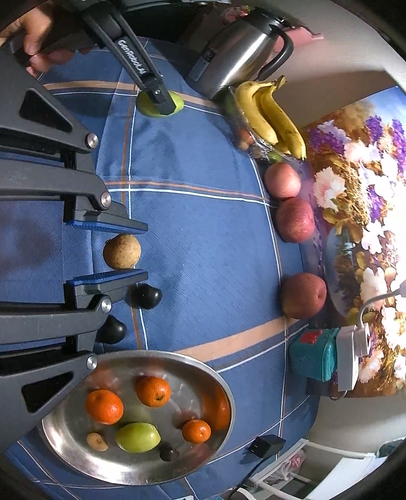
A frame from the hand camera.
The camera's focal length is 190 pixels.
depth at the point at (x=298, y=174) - 13.1 inches.
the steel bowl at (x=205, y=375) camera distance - 6.9 inches.
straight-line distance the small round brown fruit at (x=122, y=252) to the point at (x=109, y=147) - 6.9 inches.
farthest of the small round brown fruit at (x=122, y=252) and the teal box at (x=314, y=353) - The teal box.
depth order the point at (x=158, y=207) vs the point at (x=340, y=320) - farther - The point at (x=340, y=320).
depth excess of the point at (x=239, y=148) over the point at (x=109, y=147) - 4.1 inches.
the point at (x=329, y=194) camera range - 11.2 inches.
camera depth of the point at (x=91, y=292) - 2.9 inches.
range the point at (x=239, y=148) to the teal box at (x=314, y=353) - 15.1 inches.
